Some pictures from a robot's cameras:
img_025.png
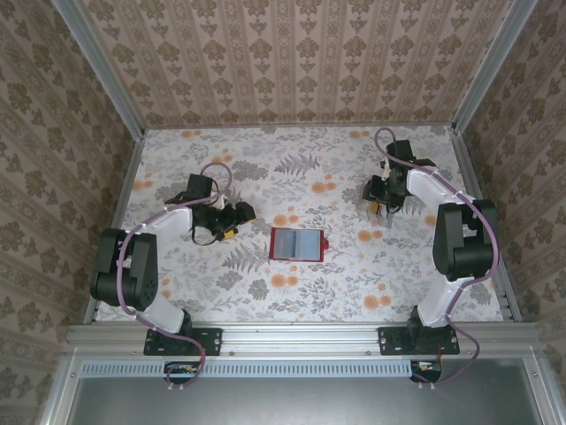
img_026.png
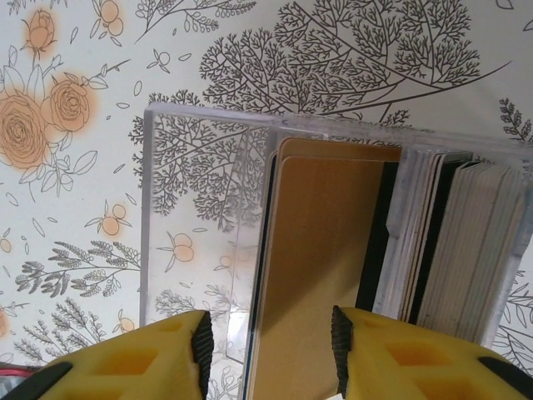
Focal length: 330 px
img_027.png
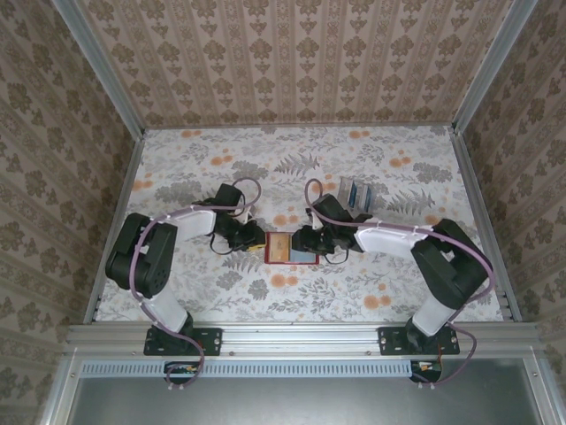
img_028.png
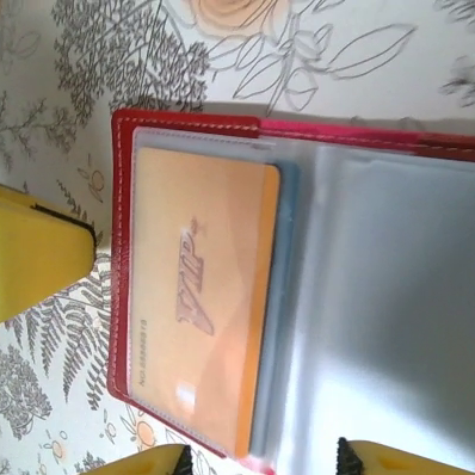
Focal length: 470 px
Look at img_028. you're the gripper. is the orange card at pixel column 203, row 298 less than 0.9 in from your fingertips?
no
